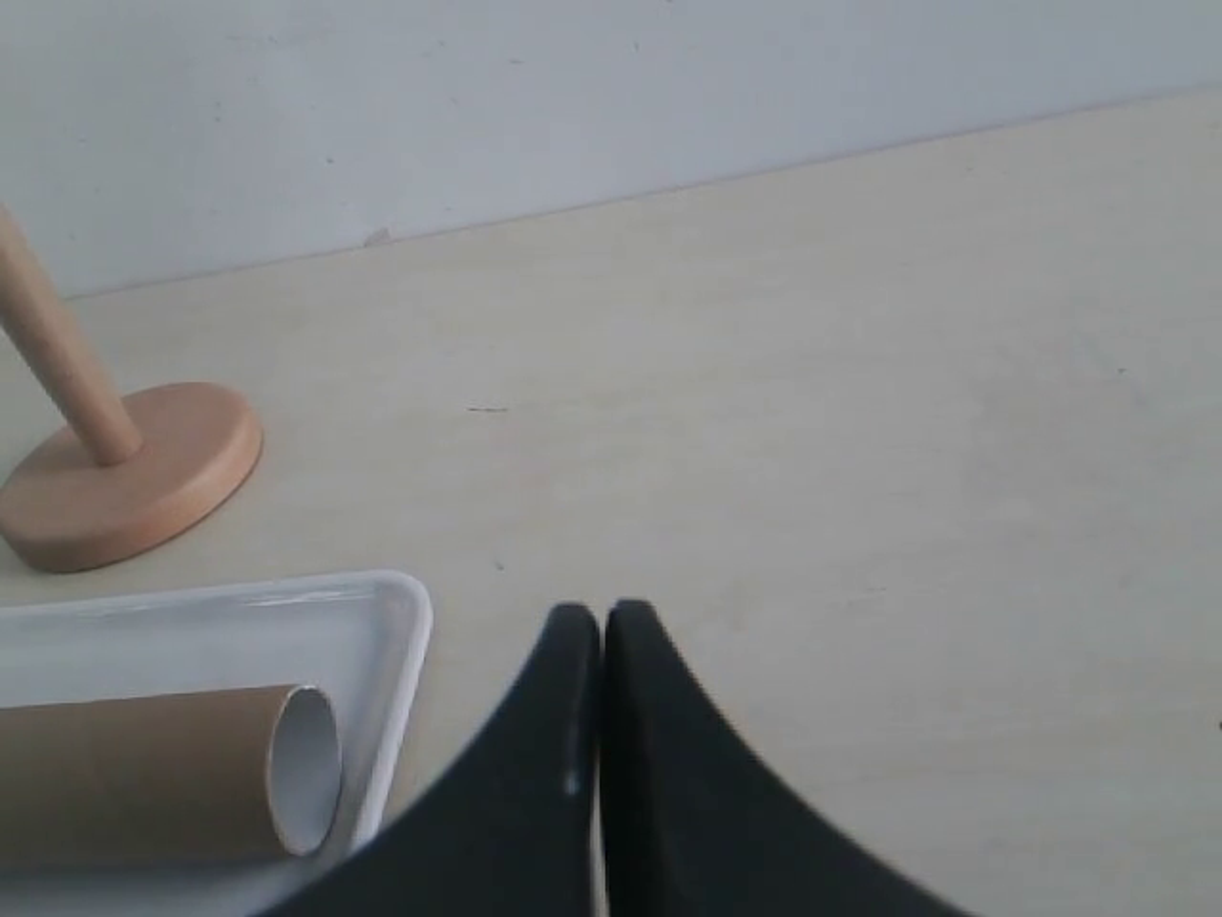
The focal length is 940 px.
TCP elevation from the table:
7 inches.
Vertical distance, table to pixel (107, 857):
1 inch.
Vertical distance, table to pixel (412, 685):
0 inches.
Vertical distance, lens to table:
11 inches.
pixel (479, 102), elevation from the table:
4 inches.
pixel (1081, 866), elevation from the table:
0 inches.
